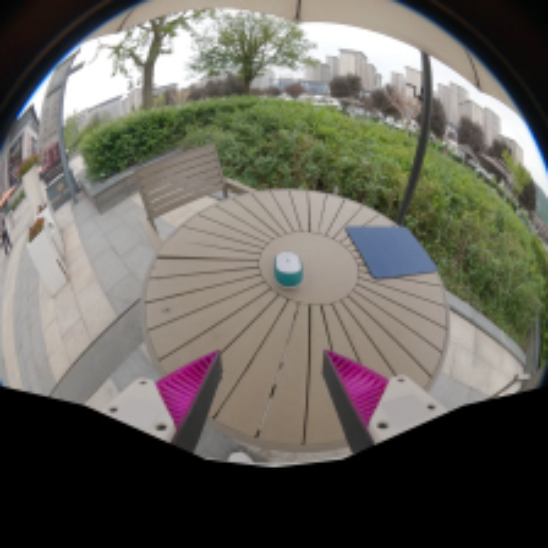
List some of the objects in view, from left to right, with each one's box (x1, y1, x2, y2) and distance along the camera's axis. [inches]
wooden bench: [135, 144, 252, 250]; 37.0 in
teal and white cup: [274, 252, 303, 289]; 17.3 in
dark blue placemat: [345, 228, 438, 279]; 20.9 in

